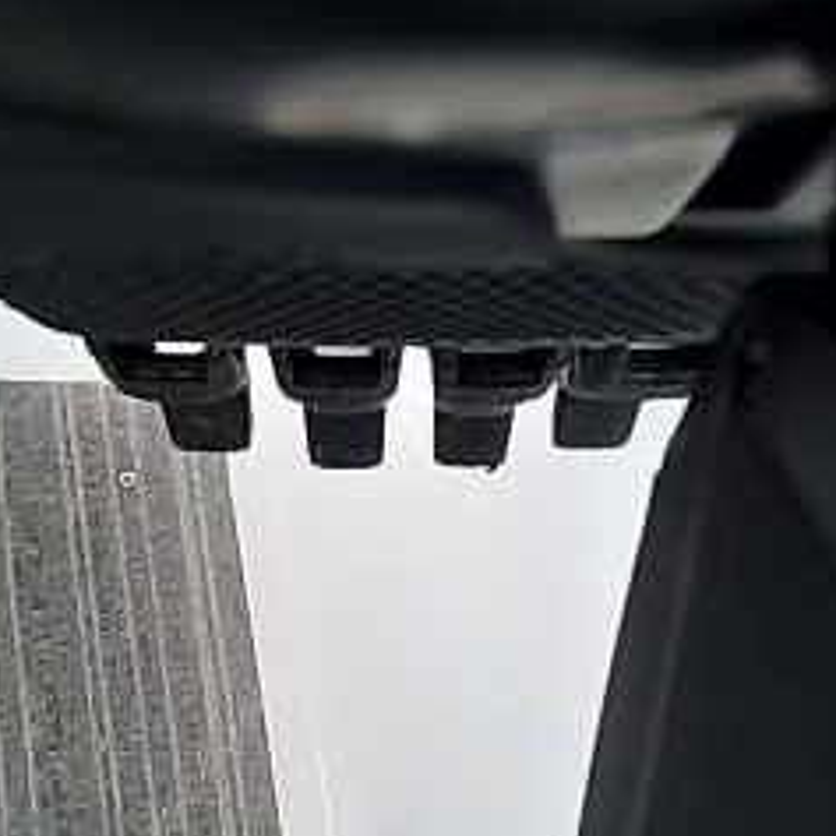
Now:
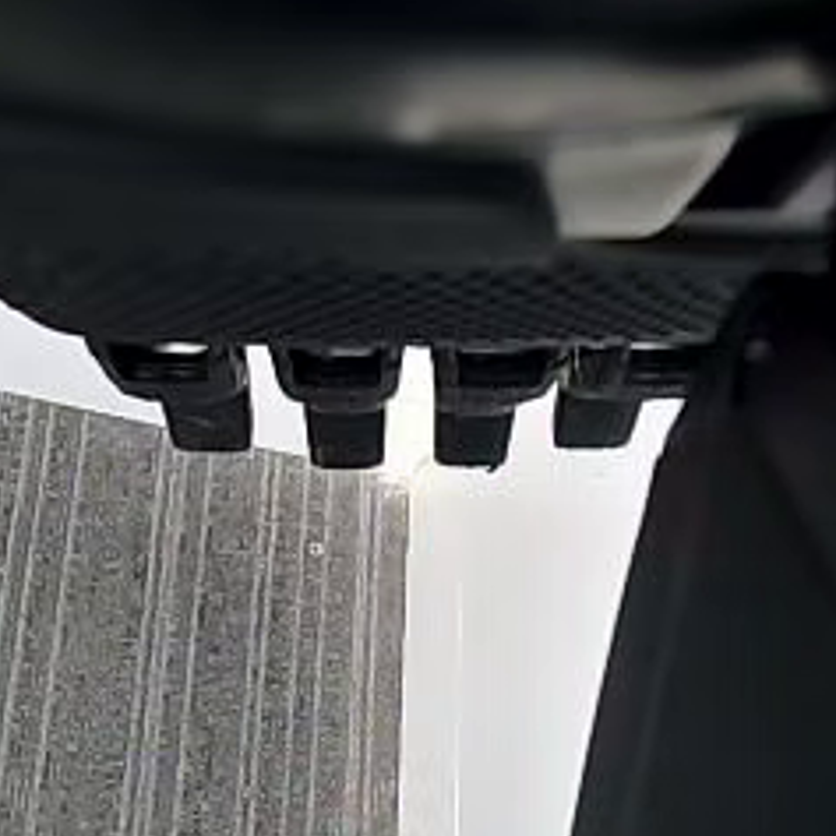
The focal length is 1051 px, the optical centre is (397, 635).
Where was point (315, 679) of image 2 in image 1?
[154, 614]
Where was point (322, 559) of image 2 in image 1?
[138, 488]
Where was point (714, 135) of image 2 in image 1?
on the gripper
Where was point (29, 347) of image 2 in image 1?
out of view
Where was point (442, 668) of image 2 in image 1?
[277, 578]
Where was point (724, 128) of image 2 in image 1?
on the gripper
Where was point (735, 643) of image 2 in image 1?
on the gripper
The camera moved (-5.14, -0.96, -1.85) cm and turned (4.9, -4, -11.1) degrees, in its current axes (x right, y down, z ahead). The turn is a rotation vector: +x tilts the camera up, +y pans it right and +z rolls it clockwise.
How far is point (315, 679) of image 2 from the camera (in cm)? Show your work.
Match in image 1: (154, 614)
Lens distortion: small
Corrected for the turn = (154, 614) rotated by (-4.9, 4, 11.1) degrees = (230, 664)
Shift in x = 230 - 315 = -85 px
Pixels from centre = 230 - 397 = -167 px
Depth = (focal length · move right - pixels from centre · move ahead) / shift = (1051 · (-5.14) - (-167) · (-1.85)) / (-85) = (-5402.14 - 308.95) / (-85) = -5711.09 / (-85) = 67.2 cm
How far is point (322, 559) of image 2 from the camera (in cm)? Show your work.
Match in image 1: (138, 488)
Lens distortion: small
Corrected for the turn = (138, 488) rotated by (-4.9, 4, 11.1) degrees = (240, 541)
Shift in x = 240 - 322 = -82 px
Pixels from centre = 240 - 397 = -157 px
Depth = (focal length · move right - pixels from centre · move ahead) / shift = (1051 · (-5.14) - (-157) · (-1.85)) / (-82) = (-5402.14 - 290.45) / (-82) = -5692.59 / (-82) = 69.4 cm
